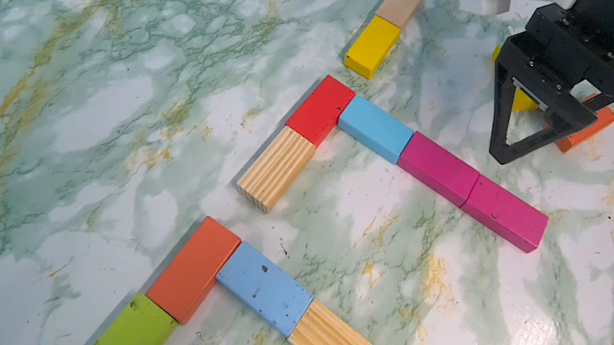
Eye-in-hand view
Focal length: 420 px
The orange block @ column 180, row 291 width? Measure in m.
0.031

